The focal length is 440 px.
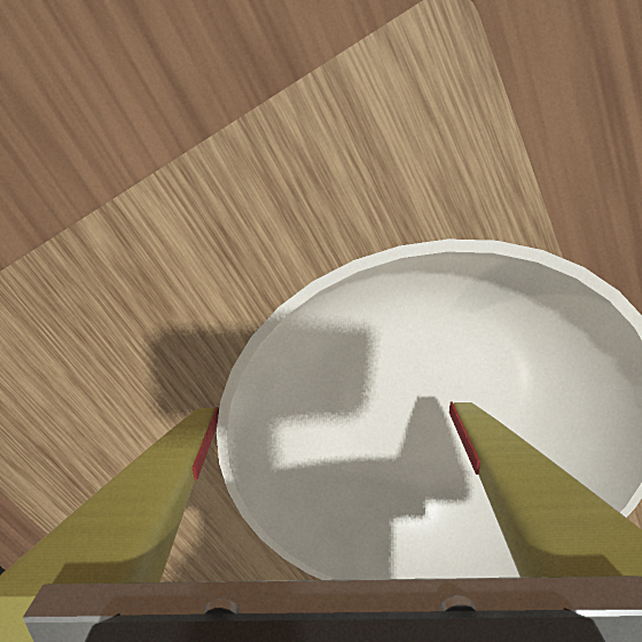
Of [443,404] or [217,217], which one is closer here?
[217,217]

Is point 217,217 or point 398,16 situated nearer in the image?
point 398,16

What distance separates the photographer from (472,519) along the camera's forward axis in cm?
16.4

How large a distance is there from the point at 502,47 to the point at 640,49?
0.119 feet

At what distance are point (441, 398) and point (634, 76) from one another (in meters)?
0.110

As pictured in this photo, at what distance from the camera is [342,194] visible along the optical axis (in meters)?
0.133

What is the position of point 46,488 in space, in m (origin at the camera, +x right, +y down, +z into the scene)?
(-0.117, 0.071, 0.187)

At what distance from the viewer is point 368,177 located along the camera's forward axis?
131 mm

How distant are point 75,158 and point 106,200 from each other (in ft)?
0.046

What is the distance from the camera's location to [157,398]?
0.166 metres

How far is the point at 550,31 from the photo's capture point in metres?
0.116

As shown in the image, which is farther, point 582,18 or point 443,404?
point 443,404

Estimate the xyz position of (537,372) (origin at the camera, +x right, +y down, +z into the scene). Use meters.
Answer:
(0.073, 0.017, 0.148)

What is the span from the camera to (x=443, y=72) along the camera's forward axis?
0.119 metres

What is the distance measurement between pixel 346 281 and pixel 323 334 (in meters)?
0.028

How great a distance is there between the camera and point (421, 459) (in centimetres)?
16.8

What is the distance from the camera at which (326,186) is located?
0.434ft

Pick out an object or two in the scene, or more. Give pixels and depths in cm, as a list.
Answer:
- bowl (382, 386): 15.6 cm
